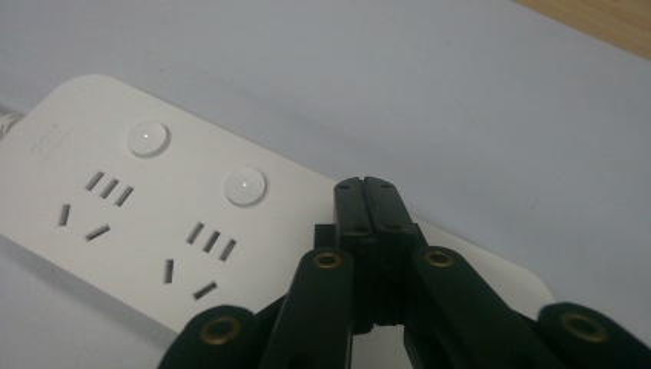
### How much distance separates the camera from the surface at (645, 246)?
15.3 cm

### Depth reading at the surface at (496, 275)?
11.1 cm

### what is distance of the surface at (422, 79) to the camera
18.0 cm

### From where this photo was taken, how far away is the surface at (257, 280)?
10.6 cm

